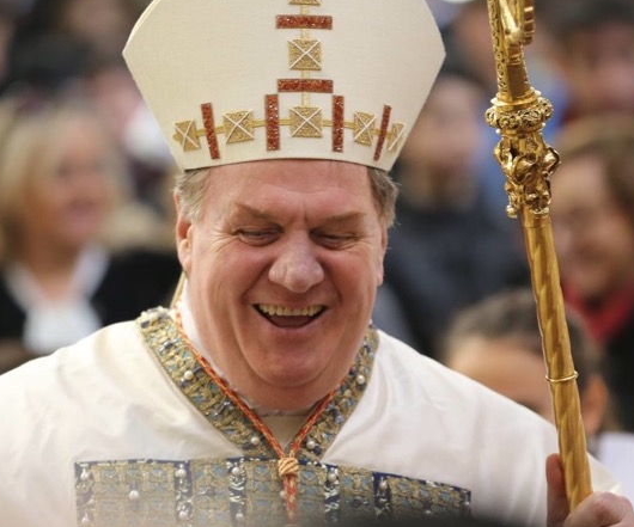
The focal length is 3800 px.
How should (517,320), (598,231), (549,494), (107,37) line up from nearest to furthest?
(549,494) < (517,320) < (598,231) < (107,37)

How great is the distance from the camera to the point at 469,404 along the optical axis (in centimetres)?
768

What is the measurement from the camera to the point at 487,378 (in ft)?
32.3

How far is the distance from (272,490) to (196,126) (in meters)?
0.75

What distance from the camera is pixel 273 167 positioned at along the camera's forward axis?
7.05 metres

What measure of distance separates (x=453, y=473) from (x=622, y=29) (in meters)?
12.0

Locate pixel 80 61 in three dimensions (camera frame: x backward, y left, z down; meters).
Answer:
(-21.83, 1.36, -1.16)

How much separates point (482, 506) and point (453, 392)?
1.08m

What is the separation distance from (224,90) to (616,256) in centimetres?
638

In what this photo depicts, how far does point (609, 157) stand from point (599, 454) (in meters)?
4.02

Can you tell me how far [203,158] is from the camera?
727 cm

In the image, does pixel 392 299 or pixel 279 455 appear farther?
pixel 392 299

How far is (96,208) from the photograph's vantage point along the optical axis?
51.6 ft

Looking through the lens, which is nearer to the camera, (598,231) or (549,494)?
(549,494)

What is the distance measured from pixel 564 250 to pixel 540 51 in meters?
8.81

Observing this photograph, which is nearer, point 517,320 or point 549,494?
point 549,494

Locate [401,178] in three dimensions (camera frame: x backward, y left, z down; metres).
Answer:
(-16.59, -0.37, -0.37)

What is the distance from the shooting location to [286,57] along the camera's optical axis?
24.0ft

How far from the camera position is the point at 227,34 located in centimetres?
732

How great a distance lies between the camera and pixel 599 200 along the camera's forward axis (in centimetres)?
1382

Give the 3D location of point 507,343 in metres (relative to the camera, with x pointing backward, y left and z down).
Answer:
(-9.99, -0.50, 0.21)

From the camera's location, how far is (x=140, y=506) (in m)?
6.97

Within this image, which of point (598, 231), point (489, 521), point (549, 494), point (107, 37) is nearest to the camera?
point (489, 521)
